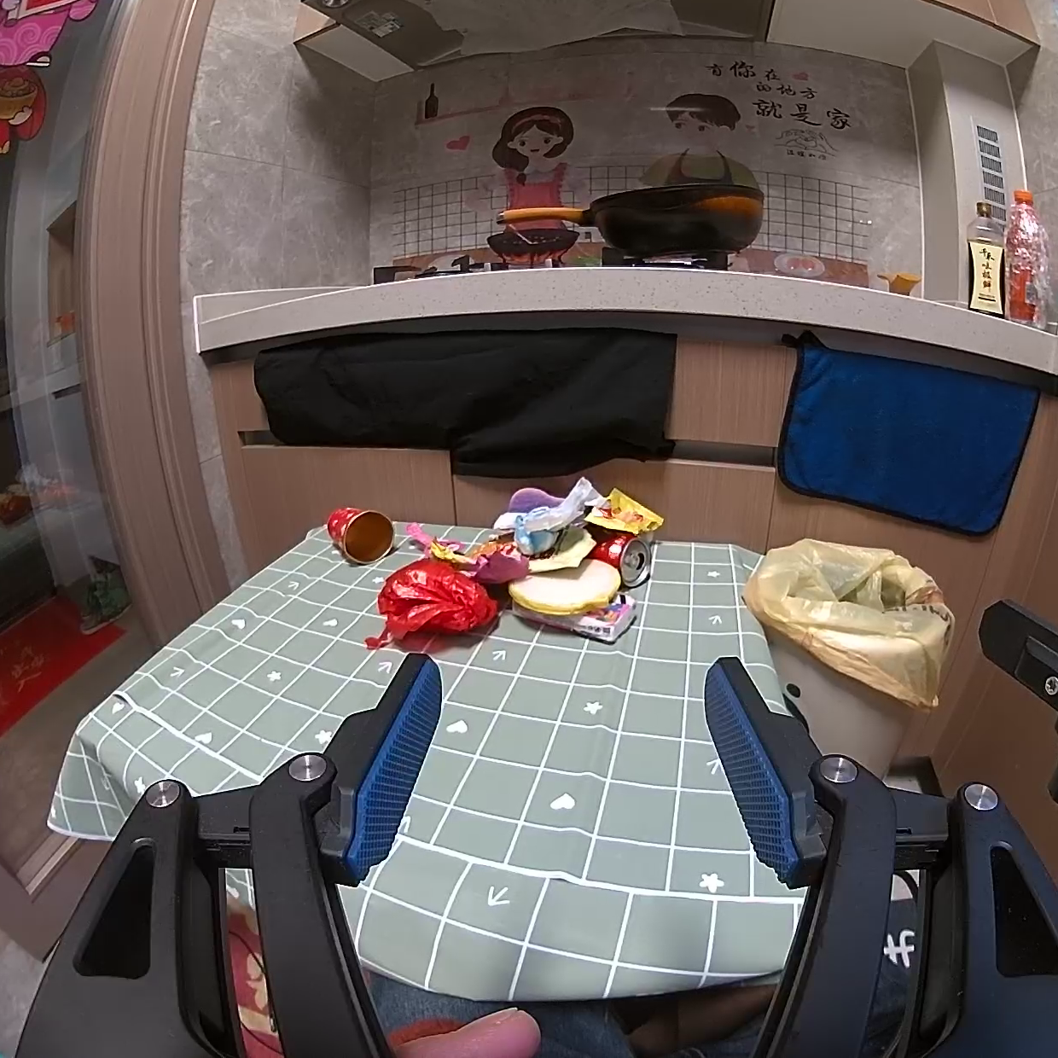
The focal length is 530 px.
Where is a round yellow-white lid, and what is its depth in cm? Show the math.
Position in the image: (563, 587)
Endpoints: (515, 605), (620, 578)
Span in pixels = √((620 - 515)² + (605 - 578)²) = 108 px
Real span ≈ 10.4 cm
Distance = focal length × real span / span in pixels = 530 × 10.4 / 108 = 51.0 cm
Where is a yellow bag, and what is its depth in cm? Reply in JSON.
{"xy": [850, 606], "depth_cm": 44.4}
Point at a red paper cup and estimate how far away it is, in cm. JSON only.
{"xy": [360, 531], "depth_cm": 61.8}
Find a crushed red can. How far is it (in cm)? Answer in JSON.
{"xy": [625, 555], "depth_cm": 55.1}
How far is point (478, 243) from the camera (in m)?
1.121
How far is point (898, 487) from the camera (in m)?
0.581
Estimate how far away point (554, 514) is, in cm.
51.1
